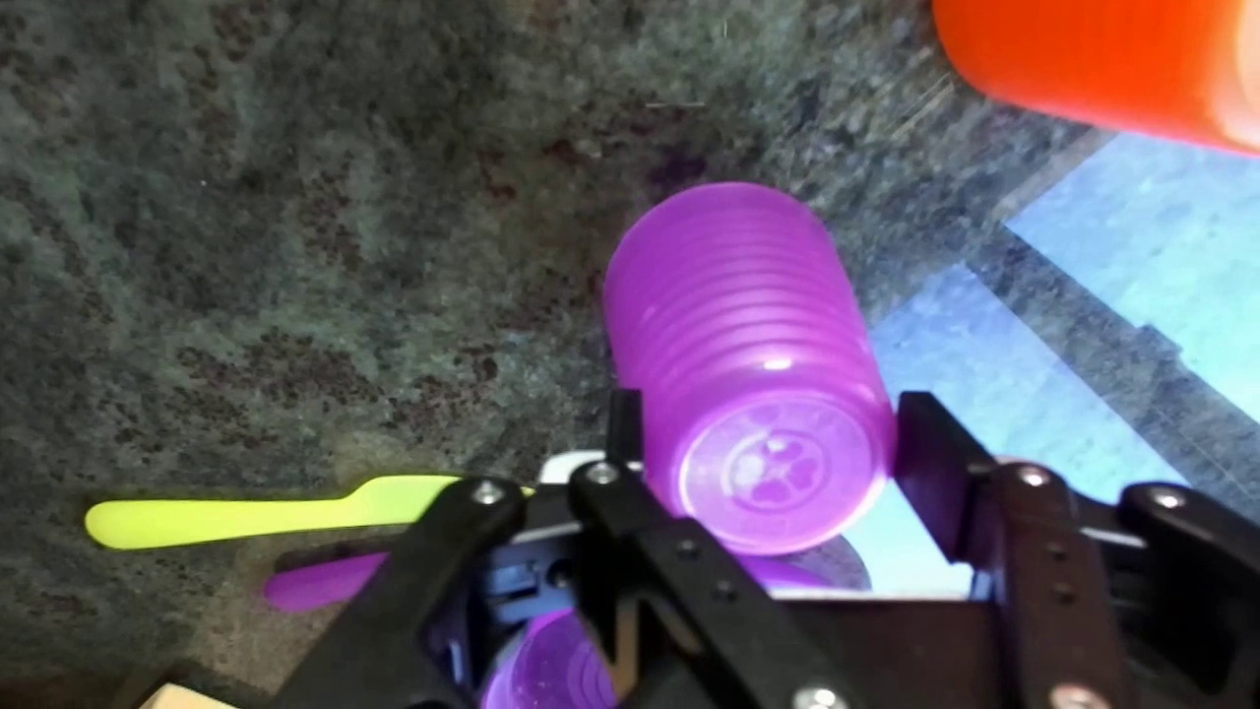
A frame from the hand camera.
Tip to tip, the upturned purple cup measures about 4 in.
Width-wise, the upturned purple cup comes in at 2 in.
